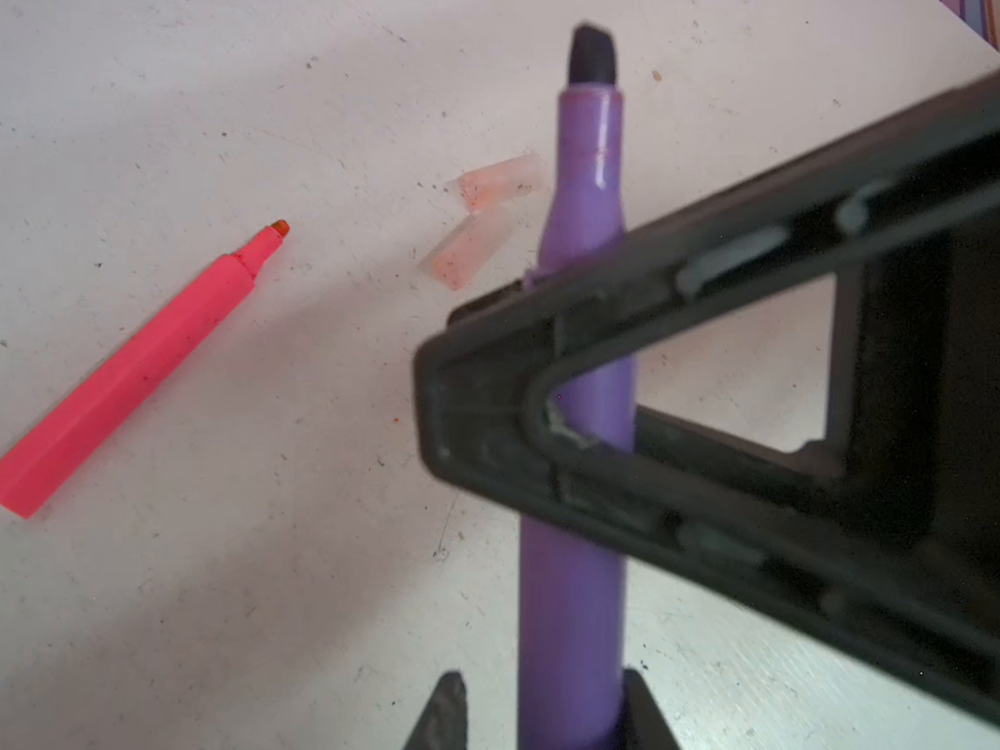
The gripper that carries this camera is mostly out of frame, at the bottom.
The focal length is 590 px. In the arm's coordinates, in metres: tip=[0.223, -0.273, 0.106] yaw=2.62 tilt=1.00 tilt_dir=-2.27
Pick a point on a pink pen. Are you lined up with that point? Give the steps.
Pink pen: pixel (17, 486)
Where the gripper would land if lowered vertically: (534, 711)
Error right in the image ≈ -0.122 m
Error up in the image ≈ 0.052 m
Image right, in the arm's axes = (cos(yaw), sin(yaw)) = (cos(2.62), sin(2.62)) = (-0.867, 0.498)
Image up, in the arm's axes = (-sin(yaw), cos(yaw)) = (-0.498, -0.867)
Move = error right × image right + error up × image up = -0.122 × (-0.867, 0.498) + 0.052 × (-0.498, -0.867) = (0.080, -0.106) m
Target = tip + move = (0.223, -0.273) + (0.080, -0.106) = (0.303, -0.379) m
Distance to move = √(0.080² + (-0.106)²) = 0.133 m
Lined up (within 0.02 m)? 0.133 ≥ 0.02, so no
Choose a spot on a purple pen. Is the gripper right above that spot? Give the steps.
Purple pen: pixel (570, 573)
Where the gripper would land if lowered vertically: (534, 711)
Error right in the image ≈ -0.001 m
Error up in the image ≈ 0.016 m
Image right, in the arm's axes = (cos(yaw), sin(yaw)) = (cos(2.62), sin(2.62)) = (-0.867, 0.498)
Image up, in the arm's axes = (-sin(yaw), cos(yaw)) = (-0.498, -0.867)
Move = error right × image right + error up × image up = -0.001 × (-0.867, 0.498) + 0.016 × (-0.498, -0.867) = (-0.007, -0.014) m
Target = tip + move = (0.223, -0.273) + (-0.007, -0.014) = (0.216, -0.287) m
Distance to move = √((-0.007)² + (-0.014)²) = 0.016 m
Lined up (within 0.02 m)? 0.016 < 0.02, so yes
